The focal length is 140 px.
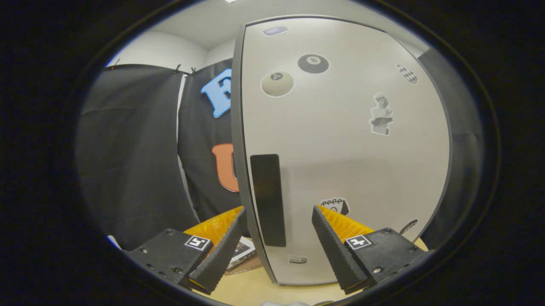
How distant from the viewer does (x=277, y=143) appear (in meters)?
0.191

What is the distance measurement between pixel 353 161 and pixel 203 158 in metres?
0.885

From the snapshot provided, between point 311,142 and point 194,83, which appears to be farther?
point 194,83

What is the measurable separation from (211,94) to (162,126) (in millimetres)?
448

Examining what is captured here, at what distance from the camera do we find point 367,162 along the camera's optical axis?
16.2cm

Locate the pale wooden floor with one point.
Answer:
[256,288]

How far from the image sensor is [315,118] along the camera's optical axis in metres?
0.176

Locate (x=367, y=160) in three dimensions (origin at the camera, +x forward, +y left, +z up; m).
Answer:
(0.162, -0.127, -0.009)

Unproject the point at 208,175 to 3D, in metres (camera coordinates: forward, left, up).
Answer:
(0.825, 0.449, -0.157)

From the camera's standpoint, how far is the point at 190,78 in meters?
0.828

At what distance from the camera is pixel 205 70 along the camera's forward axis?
2.634 ft

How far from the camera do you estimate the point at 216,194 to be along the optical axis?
0.823m

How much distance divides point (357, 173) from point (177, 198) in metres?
1.041

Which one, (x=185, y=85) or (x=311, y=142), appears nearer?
(x=311, y=142)

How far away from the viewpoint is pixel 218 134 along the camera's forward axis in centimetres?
80.9

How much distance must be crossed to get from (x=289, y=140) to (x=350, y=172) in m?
0.101

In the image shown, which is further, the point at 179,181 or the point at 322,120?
the point at 179,181

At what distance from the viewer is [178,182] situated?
0.770 metres
